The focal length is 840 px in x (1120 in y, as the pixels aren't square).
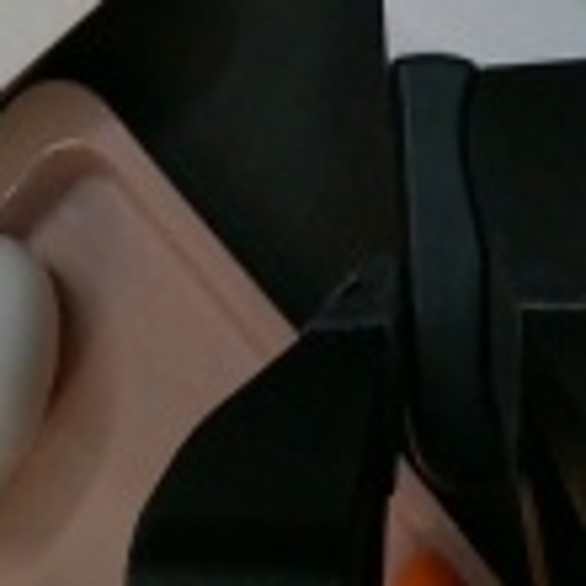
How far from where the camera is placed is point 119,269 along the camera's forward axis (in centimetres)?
22.1

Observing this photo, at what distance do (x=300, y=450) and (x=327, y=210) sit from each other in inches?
4.90

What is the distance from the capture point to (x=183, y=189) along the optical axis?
0.702 ft

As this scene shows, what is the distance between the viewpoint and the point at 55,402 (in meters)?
0.23

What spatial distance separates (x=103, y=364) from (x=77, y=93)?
0.176 ft

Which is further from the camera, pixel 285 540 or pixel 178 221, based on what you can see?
pixel 178 221

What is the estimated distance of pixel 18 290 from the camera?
203mm

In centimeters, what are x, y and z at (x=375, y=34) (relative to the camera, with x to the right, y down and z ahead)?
(2.0, -4.8, 20.2)

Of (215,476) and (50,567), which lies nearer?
(215,476)

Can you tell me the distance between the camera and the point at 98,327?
224mm

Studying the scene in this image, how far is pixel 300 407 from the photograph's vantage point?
0.09 metres

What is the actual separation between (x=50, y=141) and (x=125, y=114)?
0.02m

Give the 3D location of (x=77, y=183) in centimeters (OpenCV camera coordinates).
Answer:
(-5.5, -2.1, 21.8)

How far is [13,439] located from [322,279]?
3.05 inches

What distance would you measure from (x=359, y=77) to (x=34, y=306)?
88mm

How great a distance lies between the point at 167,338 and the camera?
0.22 meters

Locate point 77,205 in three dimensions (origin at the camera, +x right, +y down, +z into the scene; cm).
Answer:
(-5.5, -1.7, 22.0)

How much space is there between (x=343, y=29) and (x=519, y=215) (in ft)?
0.18

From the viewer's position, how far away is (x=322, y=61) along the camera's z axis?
0.20 m

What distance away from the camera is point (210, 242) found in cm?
20.7

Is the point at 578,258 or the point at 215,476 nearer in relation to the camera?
the point at 215,476
